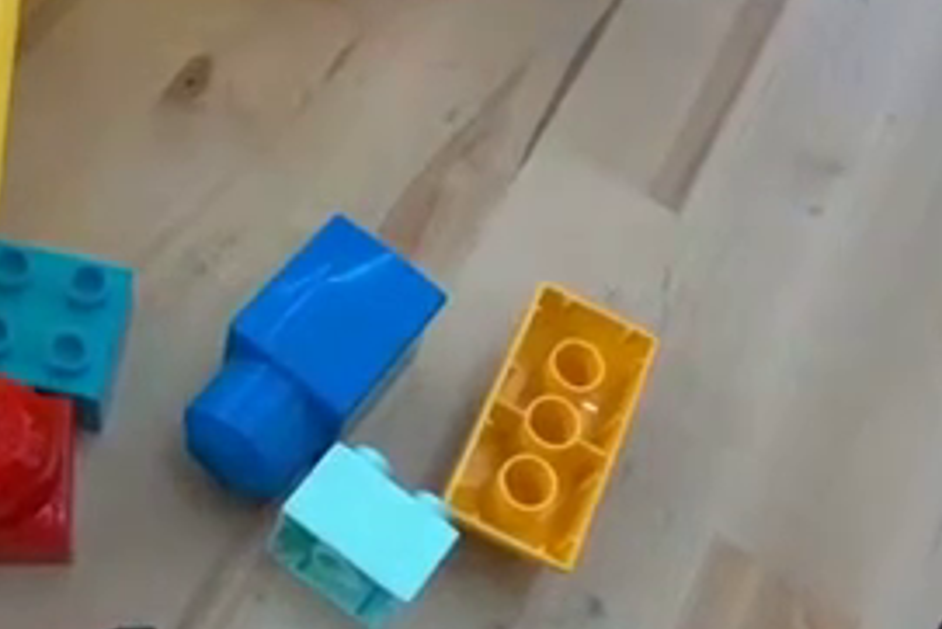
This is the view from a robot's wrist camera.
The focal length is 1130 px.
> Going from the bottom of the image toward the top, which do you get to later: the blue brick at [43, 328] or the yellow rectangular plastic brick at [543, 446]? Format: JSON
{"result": "the blue brick"}
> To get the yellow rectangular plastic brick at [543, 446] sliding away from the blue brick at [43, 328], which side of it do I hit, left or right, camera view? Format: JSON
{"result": "left"}
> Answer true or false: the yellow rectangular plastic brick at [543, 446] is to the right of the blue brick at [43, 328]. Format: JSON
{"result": "true"}
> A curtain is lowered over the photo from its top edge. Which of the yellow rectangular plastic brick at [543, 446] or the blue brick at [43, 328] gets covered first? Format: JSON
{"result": "the blue brick"}
